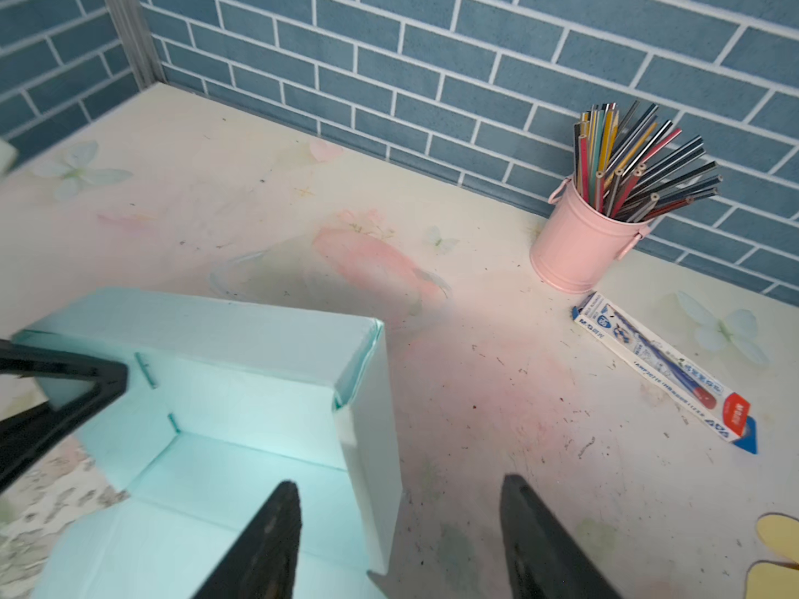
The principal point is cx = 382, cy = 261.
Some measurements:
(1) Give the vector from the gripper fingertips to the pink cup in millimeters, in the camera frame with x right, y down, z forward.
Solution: 208, -96, 318
